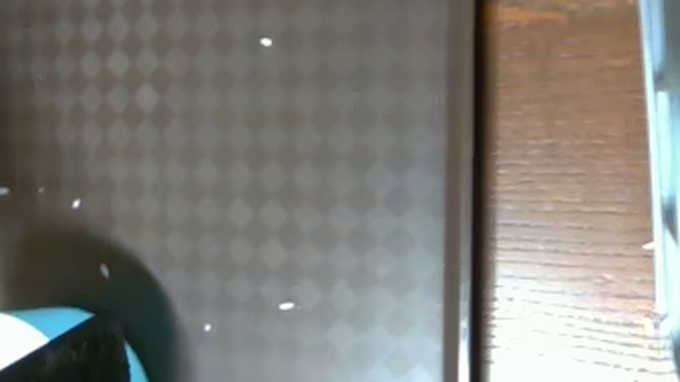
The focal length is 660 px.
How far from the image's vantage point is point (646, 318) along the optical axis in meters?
0.245

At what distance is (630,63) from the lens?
0.772 ft

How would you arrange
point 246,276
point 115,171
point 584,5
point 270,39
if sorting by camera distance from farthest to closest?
point 115,171, point 246,276, point 270,39, point 584,5

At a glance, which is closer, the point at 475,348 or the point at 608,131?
the point at 608,131

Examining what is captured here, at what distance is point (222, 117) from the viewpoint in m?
0.315

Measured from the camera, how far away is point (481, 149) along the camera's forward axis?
26.5 centimetres

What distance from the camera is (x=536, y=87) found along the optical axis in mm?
252

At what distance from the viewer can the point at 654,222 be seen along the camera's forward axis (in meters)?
0.230

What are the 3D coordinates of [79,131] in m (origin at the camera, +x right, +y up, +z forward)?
(-0.132, 0.032, 0.354)

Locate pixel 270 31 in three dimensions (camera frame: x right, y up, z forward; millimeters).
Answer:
(-31, 73, 298)

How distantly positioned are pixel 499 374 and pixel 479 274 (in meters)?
0.043

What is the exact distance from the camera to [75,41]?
0.349 m

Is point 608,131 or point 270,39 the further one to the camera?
point 270,39

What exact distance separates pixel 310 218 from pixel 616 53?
14.9 centimetres

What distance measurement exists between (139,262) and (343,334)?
114 mm

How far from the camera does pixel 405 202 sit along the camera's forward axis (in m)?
0.279

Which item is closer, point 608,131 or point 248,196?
point 608,131

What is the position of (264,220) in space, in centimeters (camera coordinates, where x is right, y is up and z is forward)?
(-3.4, -1.3, 31.1)

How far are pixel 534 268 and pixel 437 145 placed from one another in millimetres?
64

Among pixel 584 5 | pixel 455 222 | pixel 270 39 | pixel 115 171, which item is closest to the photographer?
pixel 584 5

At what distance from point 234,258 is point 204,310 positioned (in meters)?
0.032

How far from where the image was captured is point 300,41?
29.2 cm

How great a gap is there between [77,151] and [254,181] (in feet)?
0.350
